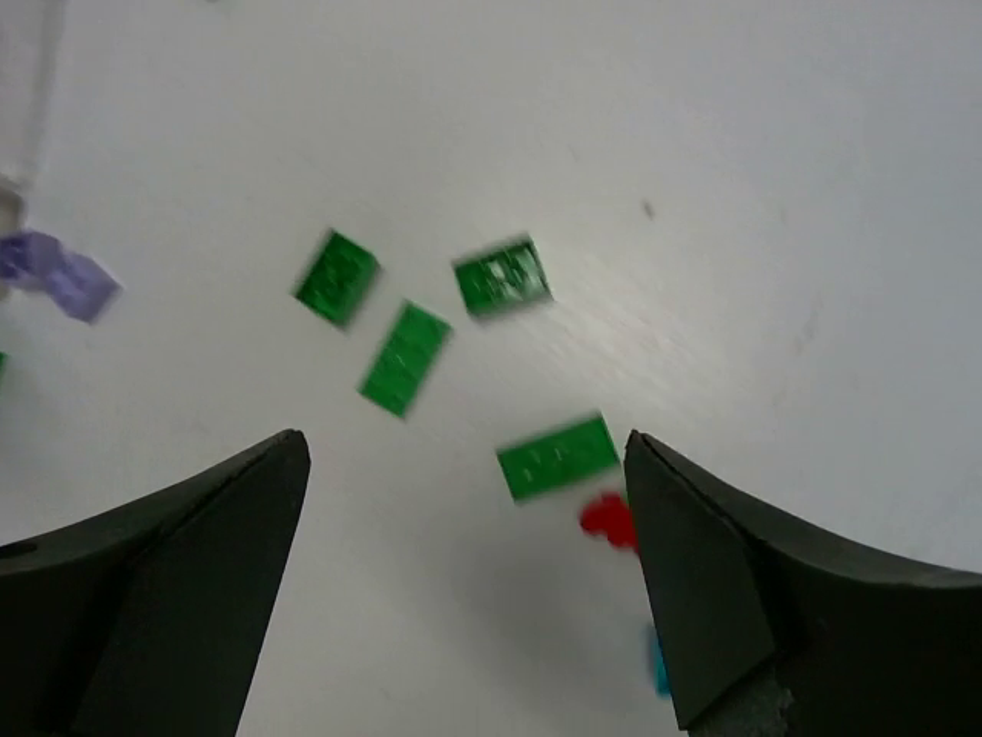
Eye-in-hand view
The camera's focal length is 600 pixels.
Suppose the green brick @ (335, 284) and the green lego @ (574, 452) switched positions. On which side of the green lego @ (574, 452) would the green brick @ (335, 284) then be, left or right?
right
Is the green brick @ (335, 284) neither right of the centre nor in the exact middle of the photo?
yes
